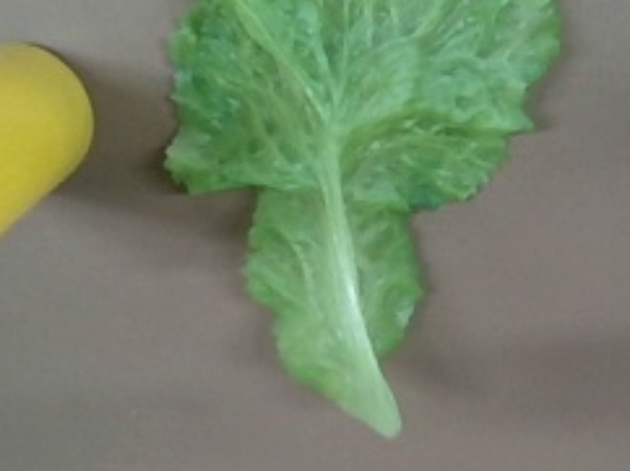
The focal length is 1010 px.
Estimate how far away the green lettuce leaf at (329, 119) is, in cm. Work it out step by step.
Real size: about 10.8 cm
Edges: (172, 51), (482, 185)
Size in pixels = sqrt((482 - 172)^2 + (185 - 51)^2) = 338 px
Distance = focal length * real size / size in pixels = 1010 * 10.8 / 338 = 32.3 cm
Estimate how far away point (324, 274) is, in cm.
31.5
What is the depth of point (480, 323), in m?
0.350
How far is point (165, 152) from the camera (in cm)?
33.3
